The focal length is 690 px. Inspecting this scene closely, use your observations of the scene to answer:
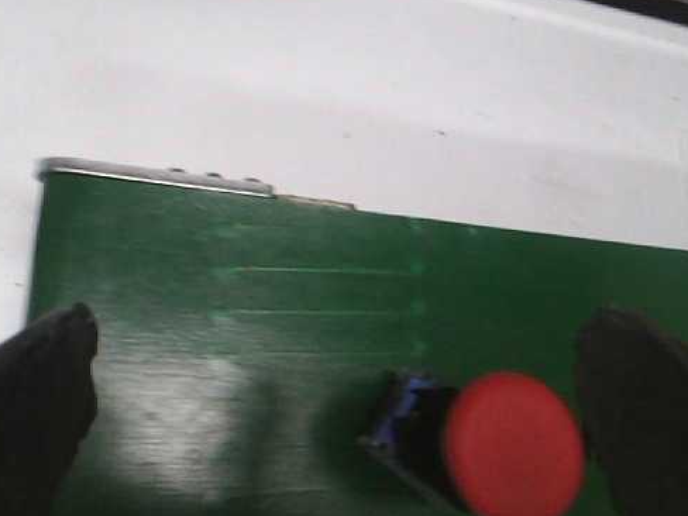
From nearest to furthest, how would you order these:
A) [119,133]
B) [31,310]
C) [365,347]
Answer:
[31,310]
[365,347]
[119,133]

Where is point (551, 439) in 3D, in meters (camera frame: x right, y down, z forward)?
(0.054, 0.047, 0.187)

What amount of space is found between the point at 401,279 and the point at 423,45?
16.8 cm

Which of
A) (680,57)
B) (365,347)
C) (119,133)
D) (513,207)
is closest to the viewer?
(365,347)

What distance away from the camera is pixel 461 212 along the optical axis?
358 mm

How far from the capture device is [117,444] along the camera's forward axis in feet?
0.736

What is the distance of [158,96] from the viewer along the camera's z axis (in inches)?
12.56

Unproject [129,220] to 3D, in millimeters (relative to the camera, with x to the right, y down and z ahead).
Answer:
(-74, -13, 237)

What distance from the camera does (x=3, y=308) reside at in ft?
0.929

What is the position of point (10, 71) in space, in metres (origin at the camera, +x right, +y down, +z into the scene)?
(-0.147, -0.082, 0.301)

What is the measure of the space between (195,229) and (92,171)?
40mm

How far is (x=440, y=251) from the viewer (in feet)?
0.899

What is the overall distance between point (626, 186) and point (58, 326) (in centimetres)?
36.8

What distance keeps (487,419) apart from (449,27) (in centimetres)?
26.4

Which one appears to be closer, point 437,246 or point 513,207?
point 437,246

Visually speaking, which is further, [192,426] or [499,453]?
[192,426]

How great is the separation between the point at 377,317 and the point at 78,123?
0.161 metres

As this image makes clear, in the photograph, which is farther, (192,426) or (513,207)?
(513,207)

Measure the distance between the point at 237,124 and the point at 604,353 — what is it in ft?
0.842

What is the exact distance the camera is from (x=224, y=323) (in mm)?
242

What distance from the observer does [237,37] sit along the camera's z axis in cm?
33.9

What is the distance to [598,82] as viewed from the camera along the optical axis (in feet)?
1.346

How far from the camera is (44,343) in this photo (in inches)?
3.52
